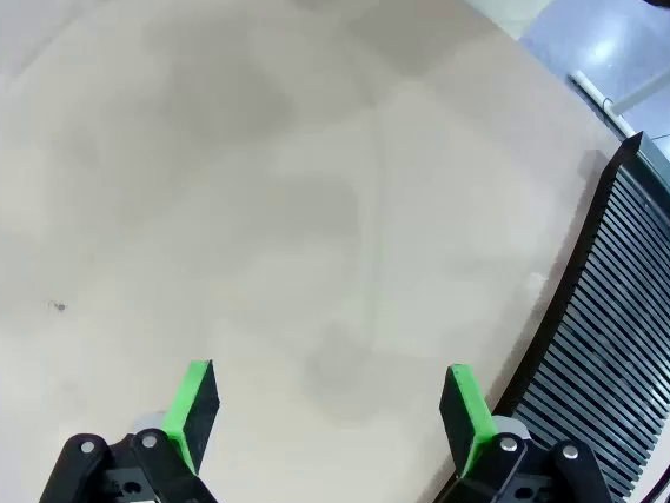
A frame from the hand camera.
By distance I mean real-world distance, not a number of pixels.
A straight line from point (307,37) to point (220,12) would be 73 mm long.
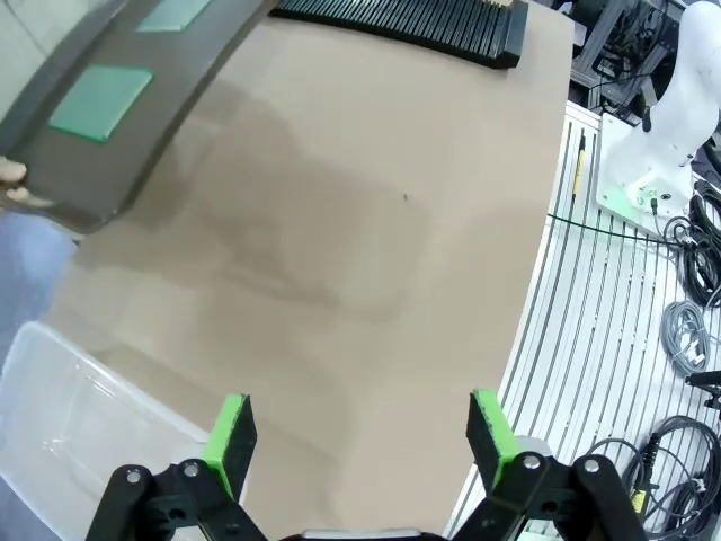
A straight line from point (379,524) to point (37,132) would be 554 mm long.
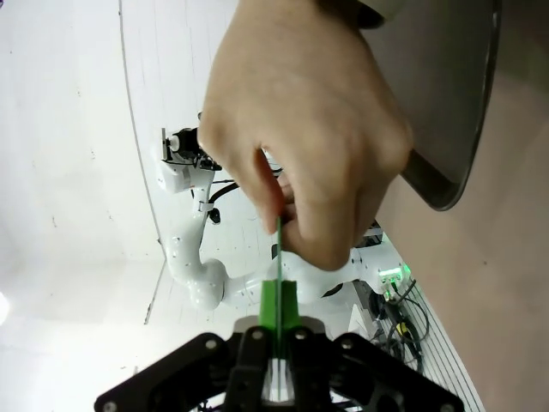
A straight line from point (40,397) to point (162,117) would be 3168 mm long.
